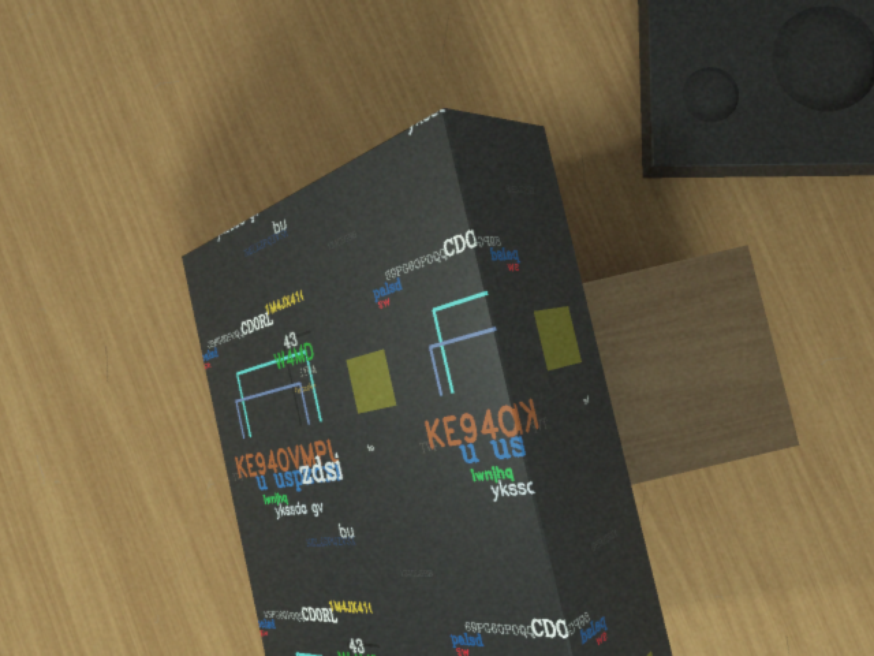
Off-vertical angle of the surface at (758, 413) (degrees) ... 90
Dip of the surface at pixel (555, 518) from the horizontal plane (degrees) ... 49
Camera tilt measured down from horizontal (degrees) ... 85
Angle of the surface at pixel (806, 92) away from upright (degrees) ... 90
